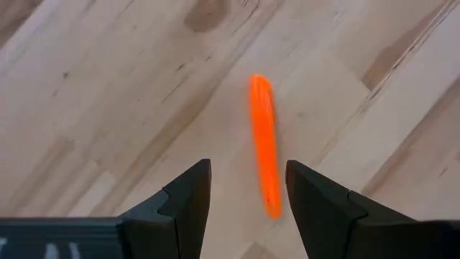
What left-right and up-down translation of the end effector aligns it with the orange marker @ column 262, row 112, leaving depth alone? Adjust 8 mm to the right and 18 mm up.
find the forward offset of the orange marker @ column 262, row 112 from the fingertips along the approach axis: About 40 mm, forward only.
